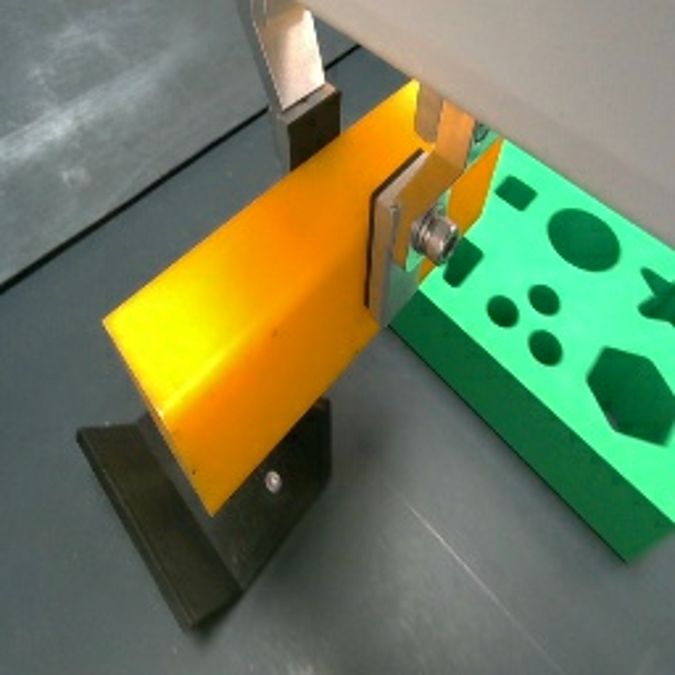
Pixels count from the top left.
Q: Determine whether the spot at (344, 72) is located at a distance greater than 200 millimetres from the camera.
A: yes
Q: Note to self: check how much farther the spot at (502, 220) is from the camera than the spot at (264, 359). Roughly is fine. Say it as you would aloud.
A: one hundred ninety-five millimetres
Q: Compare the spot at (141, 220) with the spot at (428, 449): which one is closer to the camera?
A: the spot at (428, 449)
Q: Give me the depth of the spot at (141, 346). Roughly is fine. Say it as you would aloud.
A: one hundred thirteen millimetres
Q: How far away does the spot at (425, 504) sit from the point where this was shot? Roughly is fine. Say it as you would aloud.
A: two hundred sixty-eight millimetres
